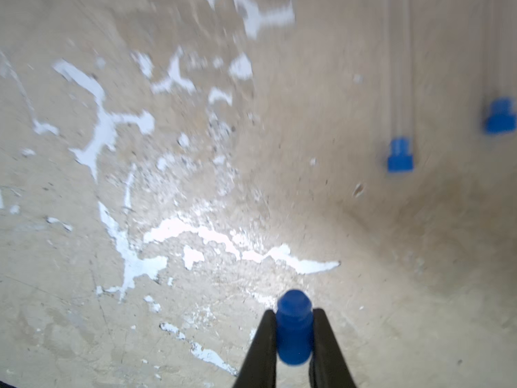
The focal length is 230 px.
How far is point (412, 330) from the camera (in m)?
0.180
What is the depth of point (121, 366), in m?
0.179
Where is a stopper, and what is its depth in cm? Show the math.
Location: (293, 334)
Opposite edges: (276, 327), (313, 327)
Size in pixels = 313 − 276 = 37 px
Actual size ≈ 1.3 cm
Depth = focal length × actual size ÷ size in pixels = 230 × 1.3 ÷ 37 = 8.1 cm
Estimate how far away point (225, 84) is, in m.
0.155
